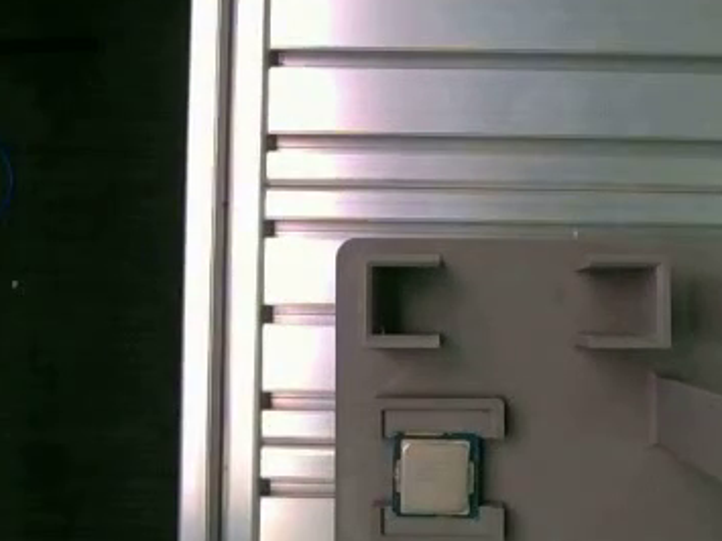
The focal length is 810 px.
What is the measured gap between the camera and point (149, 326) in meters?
1.254

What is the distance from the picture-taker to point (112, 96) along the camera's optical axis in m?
1.276

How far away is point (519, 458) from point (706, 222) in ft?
0.455

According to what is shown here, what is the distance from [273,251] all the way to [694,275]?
193 mm

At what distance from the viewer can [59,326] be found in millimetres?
1269

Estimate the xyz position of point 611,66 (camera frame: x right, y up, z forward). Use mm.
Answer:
(117, 95, 366)

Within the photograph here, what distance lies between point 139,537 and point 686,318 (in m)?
1.079

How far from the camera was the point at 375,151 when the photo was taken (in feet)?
1.235

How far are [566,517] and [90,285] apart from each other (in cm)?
104.6

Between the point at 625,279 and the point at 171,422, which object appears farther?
the point at 171,422

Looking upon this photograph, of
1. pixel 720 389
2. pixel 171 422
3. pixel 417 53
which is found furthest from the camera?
pixel 171 422

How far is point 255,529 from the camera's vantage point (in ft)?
1.232

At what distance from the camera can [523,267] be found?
36.0 cm

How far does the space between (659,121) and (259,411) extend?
0.230 meters

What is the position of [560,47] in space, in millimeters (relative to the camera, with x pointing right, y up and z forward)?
(93, 104, 368)

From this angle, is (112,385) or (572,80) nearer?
(572,80)

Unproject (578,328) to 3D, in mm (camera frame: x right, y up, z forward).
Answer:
(98, -26, 356)

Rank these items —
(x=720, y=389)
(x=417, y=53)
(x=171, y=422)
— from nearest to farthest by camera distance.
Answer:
(x=720, y=389)
(x=417, y=53)
(x=171, y=422)

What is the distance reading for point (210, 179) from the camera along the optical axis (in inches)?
15.04

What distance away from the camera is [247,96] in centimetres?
38.2

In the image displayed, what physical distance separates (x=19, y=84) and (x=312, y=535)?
44.37 inches

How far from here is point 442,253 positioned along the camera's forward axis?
36.5 centimetres
